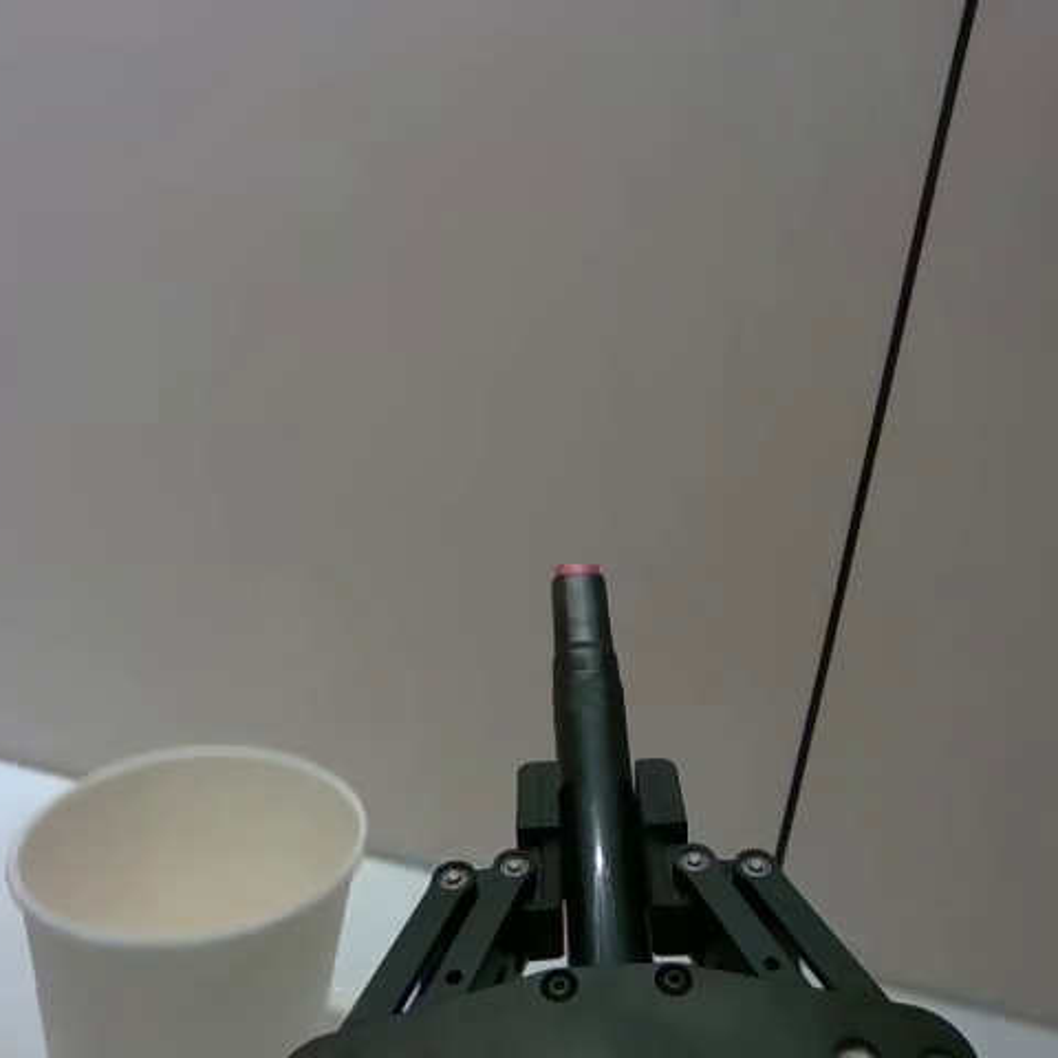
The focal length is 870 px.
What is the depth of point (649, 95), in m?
0.312
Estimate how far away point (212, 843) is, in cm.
28.3
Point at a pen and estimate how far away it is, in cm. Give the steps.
Position in the image: (587, 706)
Edge pixels: (560, 766), (628, 762)
Span in the image = √((628 - 560)² + (766 - 762)²) = 68 px
Real span ≈ 1.2 cm
Depth = focal length × real span / span in the image = 870 × 1.2 / 68 = 15.4 cm
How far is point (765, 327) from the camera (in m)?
0.325
